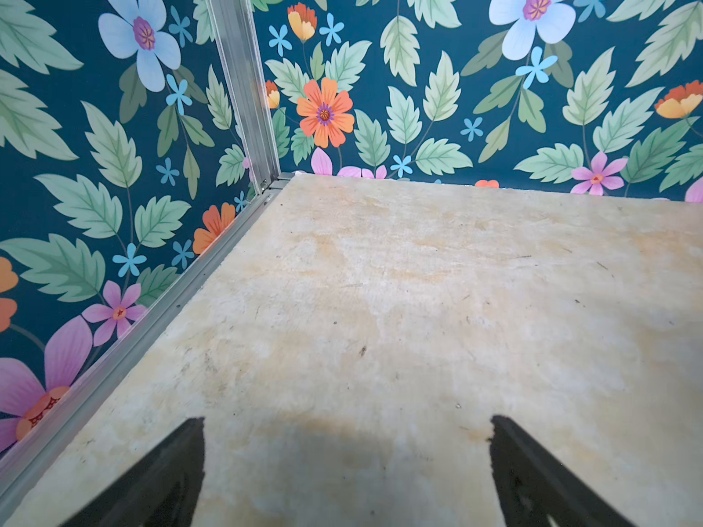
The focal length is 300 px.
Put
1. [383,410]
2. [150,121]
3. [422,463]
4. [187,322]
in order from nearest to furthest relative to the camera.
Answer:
[422,463], [383,410], [187,322], [150,121]

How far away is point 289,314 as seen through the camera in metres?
0.251

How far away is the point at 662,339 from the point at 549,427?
0.125 meters

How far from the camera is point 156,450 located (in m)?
0.077

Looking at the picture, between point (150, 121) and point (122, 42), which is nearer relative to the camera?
point (122, 42)

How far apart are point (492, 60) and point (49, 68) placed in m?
0.422

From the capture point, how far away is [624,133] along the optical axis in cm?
34.8

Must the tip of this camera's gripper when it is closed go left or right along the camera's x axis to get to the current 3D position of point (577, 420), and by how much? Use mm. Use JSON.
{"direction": "right", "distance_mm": 137}

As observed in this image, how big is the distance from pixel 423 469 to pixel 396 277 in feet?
0.492

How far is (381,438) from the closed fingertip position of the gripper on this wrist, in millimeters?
95

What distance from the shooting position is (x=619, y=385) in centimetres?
19.1

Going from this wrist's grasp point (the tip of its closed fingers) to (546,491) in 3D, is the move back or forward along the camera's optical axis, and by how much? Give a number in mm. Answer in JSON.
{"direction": "back", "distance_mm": 27}

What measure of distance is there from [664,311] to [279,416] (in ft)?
1.012

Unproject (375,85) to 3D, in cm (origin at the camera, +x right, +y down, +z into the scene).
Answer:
(3.3, -22.5, 39.8)

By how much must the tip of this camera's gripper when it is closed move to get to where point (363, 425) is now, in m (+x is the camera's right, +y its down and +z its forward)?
(0.006, 0.043, 0.086)

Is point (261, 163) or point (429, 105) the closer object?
point (429, 105)

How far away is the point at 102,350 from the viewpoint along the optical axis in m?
0.283

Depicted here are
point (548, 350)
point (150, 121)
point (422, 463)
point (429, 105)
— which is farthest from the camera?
point (429, 105)

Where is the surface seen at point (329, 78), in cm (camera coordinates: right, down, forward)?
(-3.0, -24.0, 40.8)

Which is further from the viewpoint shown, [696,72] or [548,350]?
[696,72]

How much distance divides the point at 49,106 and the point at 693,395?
487mm

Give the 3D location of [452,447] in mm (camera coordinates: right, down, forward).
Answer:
(59, 100, 170)

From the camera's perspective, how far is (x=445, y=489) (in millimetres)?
155

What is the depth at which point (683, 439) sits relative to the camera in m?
0.166

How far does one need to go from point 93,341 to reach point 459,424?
321 millimetres

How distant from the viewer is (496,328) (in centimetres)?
22.9

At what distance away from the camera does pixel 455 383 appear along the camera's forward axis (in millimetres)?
199
